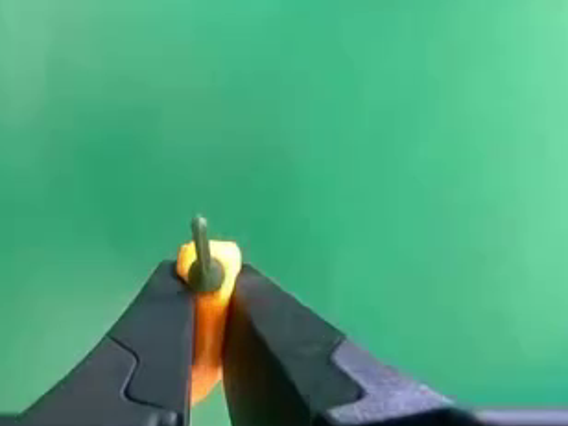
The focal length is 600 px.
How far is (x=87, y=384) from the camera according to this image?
0.202ft

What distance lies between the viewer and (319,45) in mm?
183

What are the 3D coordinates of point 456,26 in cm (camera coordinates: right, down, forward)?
(5.1, -5.7, 19.6)

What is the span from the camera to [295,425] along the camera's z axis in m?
0.068

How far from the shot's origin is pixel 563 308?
0.709 feet

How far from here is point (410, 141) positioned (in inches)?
7.66

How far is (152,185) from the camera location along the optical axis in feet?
0.565

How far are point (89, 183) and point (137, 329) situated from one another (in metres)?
0.099

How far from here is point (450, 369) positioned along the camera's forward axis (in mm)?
207

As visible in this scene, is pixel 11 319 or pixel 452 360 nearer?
pixel 11 319

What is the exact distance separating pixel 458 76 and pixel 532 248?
2.36 inches

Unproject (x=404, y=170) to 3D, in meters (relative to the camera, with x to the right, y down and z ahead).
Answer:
(0.035, -0.013, 0.195)

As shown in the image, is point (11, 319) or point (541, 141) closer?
point (11, 319)

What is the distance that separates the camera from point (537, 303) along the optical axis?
0.213 metres

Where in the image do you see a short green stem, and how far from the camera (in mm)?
(203, 286), 92 mm

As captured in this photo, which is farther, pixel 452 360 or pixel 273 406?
pixel 452 360

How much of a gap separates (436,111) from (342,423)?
152 millimetres

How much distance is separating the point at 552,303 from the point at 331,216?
0.081 metres
